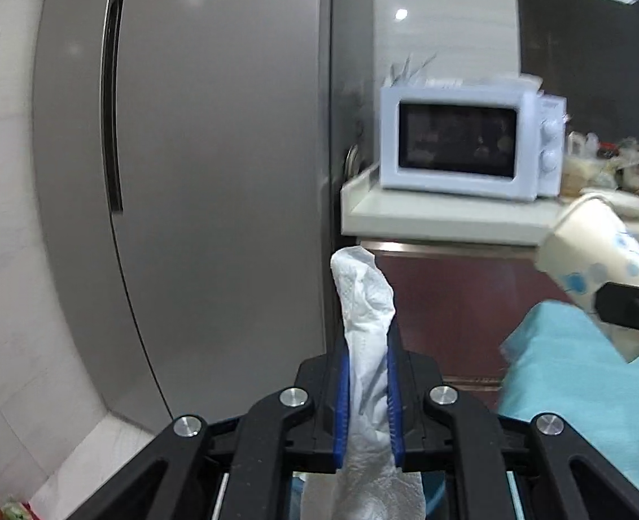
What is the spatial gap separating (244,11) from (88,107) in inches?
17.57

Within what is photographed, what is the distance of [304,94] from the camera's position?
49.9 cm

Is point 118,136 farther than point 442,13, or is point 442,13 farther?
point 442,13

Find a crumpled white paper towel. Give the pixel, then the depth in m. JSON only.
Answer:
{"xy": [365, 402], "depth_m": 0.098}

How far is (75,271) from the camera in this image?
825 millimetres

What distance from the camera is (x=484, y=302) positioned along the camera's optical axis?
2.039 feet

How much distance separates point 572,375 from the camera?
0.292 metres

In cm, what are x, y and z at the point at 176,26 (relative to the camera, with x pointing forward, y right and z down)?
(50.7, -28.6, -42.7)

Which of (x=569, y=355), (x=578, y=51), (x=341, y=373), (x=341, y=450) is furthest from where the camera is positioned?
(x=578, y=51)

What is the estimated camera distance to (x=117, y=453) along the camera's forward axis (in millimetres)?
947

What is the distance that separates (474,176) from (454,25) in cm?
61.1

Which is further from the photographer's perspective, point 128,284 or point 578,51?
point 578,51

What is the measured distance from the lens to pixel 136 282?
0.748 m

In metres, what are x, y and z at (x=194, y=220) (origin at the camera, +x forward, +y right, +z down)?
(0.636, -0.241, -0.073)

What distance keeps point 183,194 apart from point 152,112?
18.0cm

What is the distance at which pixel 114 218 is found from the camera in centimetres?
70.2

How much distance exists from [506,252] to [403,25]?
840 millimetres

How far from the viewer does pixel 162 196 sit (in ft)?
2.099
